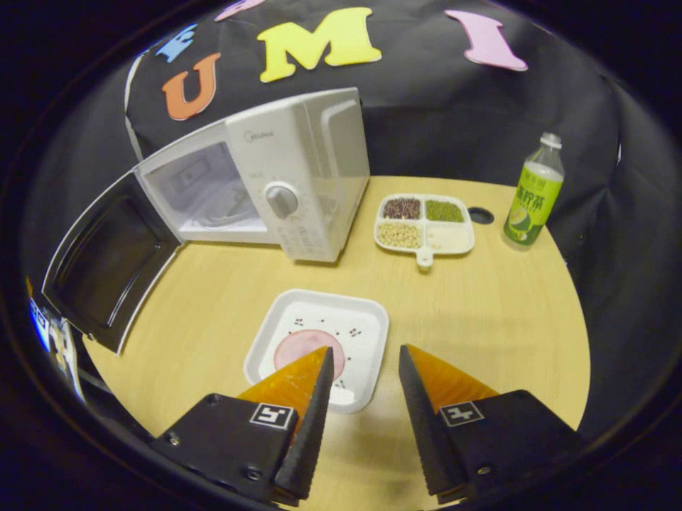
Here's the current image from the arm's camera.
the point at (x=238, y=132) observed depth:
17.8 cm
closer to camera (the point at (x=312, y=375) vs the green bottle):
the point at (x=312, y=375)
the white microwave oven at (x=283, y=177) camera distance:
21.7 cm
the point at (x=486, y=221) z-depth:
35.1 cm
